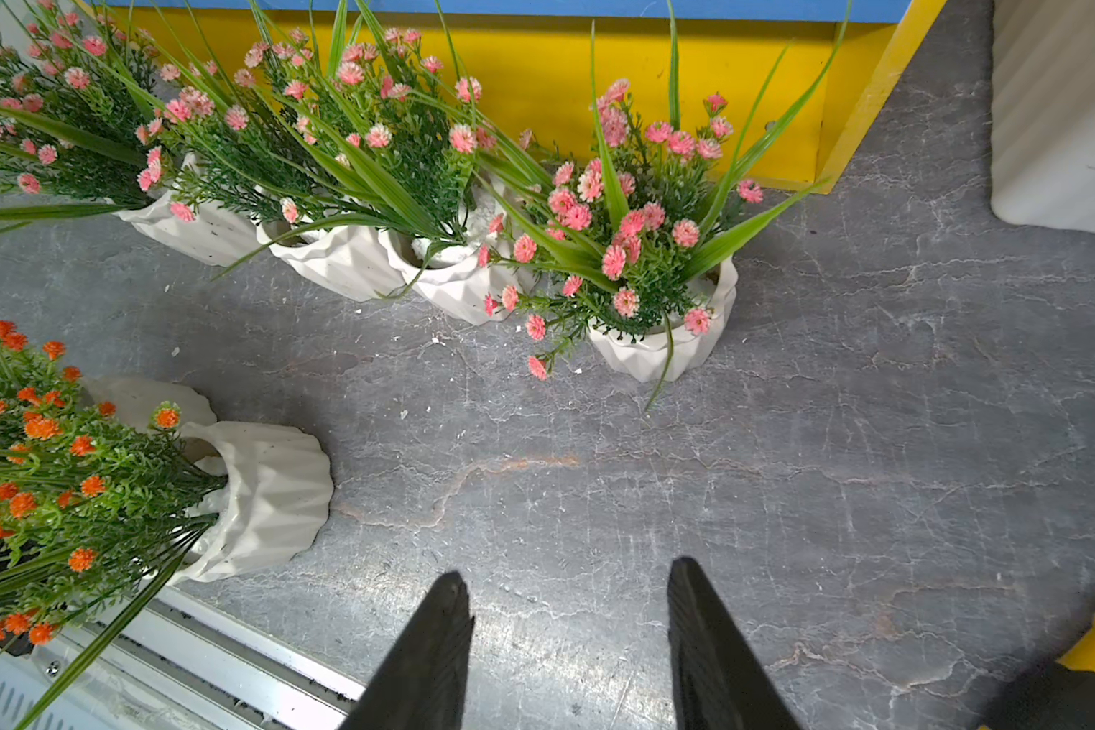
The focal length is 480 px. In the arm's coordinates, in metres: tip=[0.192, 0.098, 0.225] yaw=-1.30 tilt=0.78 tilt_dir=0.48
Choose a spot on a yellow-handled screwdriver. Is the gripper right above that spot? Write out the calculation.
Yellow-handled screwdriver: at (1088, 670)
Where the gripper would land: (630, 531)
Gap right in the image: about 0.212 m
Gap up in the image: about -0.052 m
Image right, in the arm's axes = (cos(yaw), sin(yaw)) = (cos(-1.30), sin(-1.30)) = (0.267, -0.964)
Image up, in the arm's axes = (-sin(yaw), cos(yaw)) = (0.964, 0.267)
Move = gap right * image right + gap up * image up = 0.212 * (0.267, -0.964) + (-0.052) * (0.964, 0.267) = (0.006, -0.218) m
New position = tip + move = (0.192, 0.098) + (0.006, -0.218) = (0.198, -0.120) m
Distance to move = sqrt(0.006^2 + (-0.218)^2) = 0.218 m
Lined up (within 0.02 m)? 0.218 >= 0.02, so no
